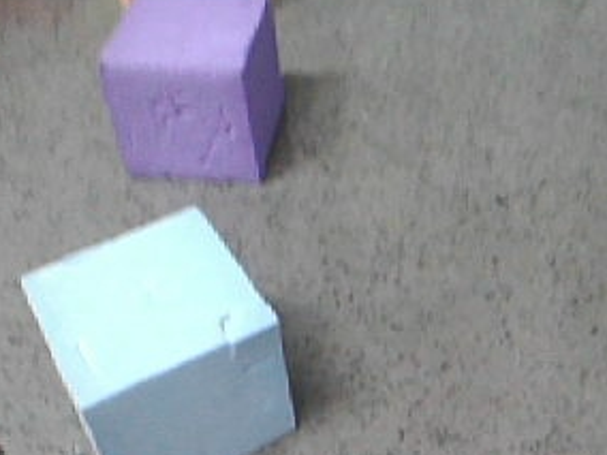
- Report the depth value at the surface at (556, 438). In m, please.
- I'd estimate 0.342m.
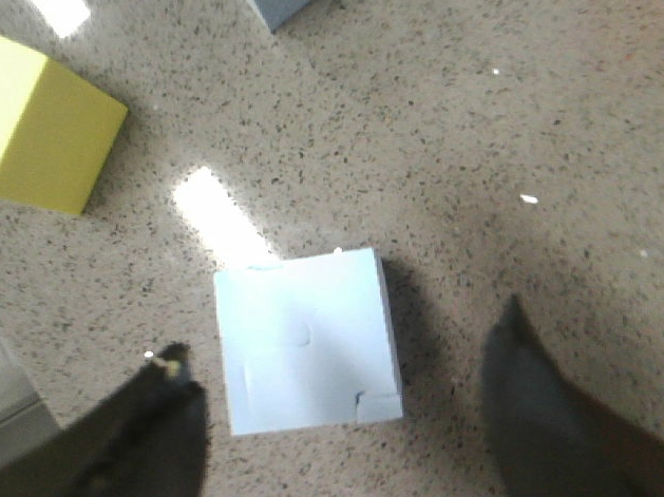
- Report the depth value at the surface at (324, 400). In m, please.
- I'd estimate 0.179m.
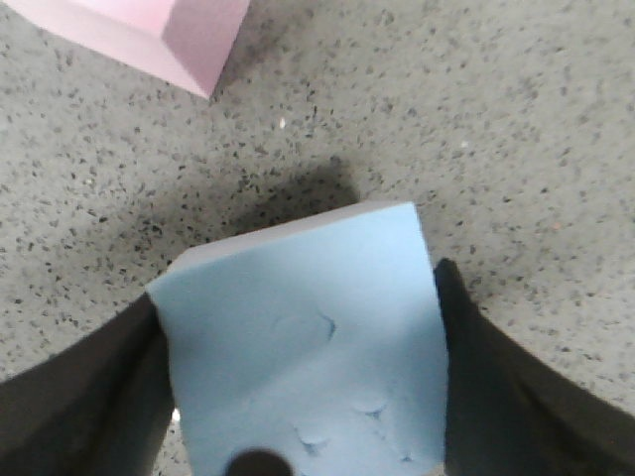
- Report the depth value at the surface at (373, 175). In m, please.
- I'd estimate 0.173m.
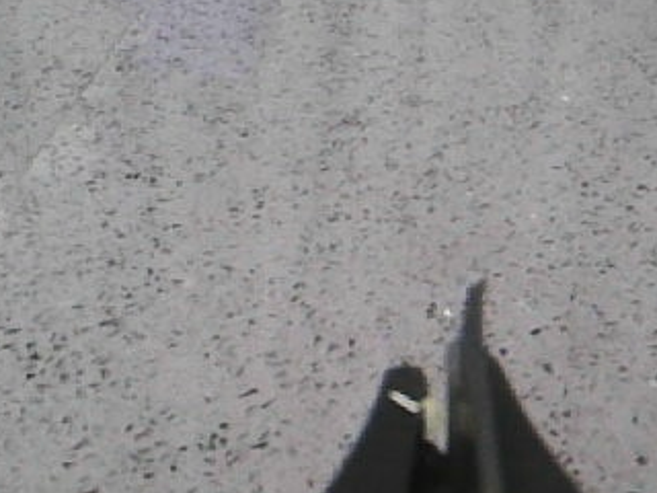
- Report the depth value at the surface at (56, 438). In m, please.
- I'd estimate 0.205m.
